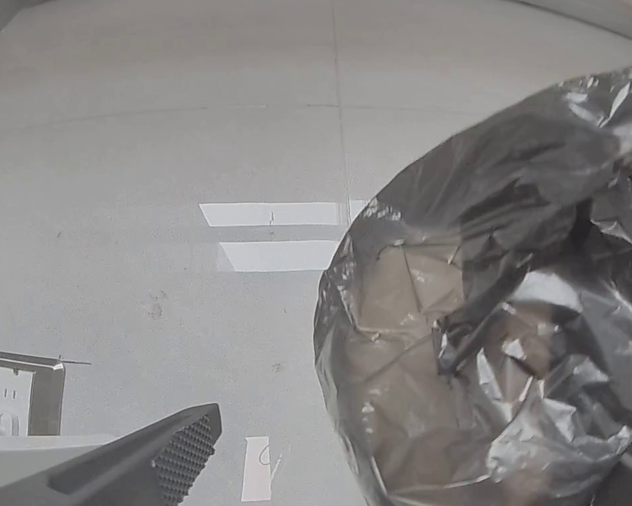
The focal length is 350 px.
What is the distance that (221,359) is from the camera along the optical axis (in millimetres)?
297

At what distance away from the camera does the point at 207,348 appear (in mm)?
301

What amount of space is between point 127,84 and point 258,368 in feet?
1.46

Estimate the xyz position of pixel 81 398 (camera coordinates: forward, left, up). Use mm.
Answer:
(279, 218, -132)

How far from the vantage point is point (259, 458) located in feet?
0.86

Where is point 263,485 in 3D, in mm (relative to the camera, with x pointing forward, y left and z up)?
(251, 48, -187)

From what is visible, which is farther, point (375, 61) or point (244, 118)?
point (375, 61)

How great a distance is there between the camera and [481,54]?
1.663ft

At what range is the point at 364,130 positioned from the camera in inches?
16.35

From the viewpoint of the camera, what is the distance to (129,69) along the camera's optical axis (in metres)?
0.47

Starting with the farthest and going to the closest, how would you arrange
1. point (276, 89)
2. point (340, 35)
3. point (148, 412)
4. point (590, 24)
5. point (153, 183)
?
point (590, 24), point (340, 35), point (276, 89), point (153, 183), point (148, 412)

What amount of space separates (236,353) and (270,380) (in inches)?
1.47

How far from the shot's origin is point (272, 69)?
46.6 cm

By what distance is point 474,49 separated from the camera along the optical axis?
51.1 cm

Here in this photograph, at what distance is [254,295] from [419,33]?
529mm

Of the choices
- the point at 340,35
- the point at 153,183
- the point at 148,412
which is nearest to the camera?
the point at 148,412

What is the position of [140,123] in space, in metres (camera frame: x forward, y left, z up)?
(0.420, 0.234, 0.165)

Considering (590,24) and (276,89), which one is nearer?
(276,89)

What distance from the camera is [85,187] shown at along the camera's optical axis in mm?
378

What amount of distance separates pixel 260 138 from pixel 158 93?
0.18 metres

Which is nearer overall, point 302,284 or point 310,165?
point 302,284

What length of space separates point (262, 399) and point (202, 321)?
8.8 cm
